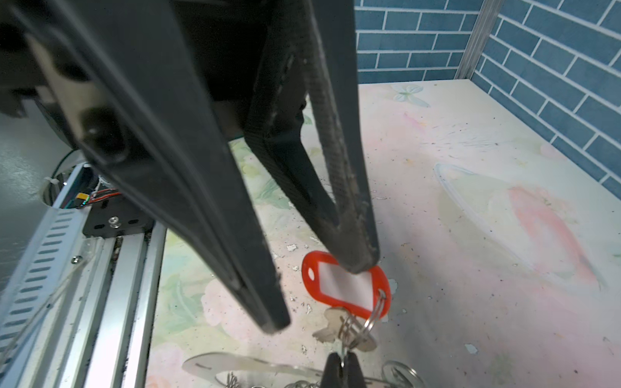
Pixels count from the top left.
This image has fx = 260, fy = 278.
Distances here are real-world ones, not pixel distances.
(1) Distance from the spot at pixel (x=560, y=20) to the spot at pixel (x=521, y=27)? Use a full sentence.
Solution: Taking depth into account, the spot at pixel (x=521, y=27) and the spot at pixel (x=560, y=20) are 8.3 cm apart.
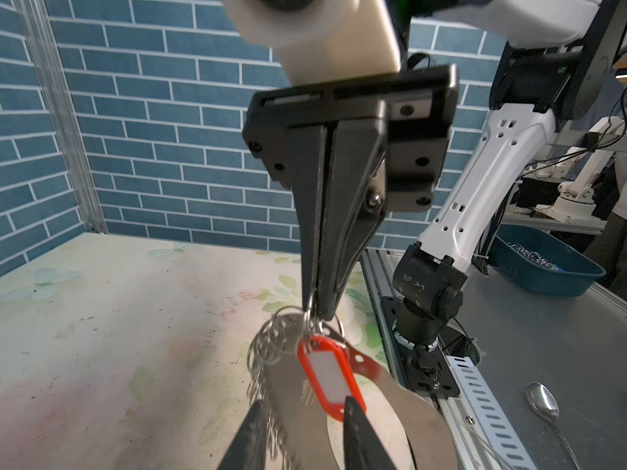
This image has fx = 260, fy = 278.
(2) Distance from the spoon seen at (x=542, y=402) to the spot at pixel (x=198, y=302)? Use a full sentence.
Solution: Taking depth into account, the spot at pixel (x=198, y=302) and the spoon seen at (x=542, y=402) are 52.7 cm apart.
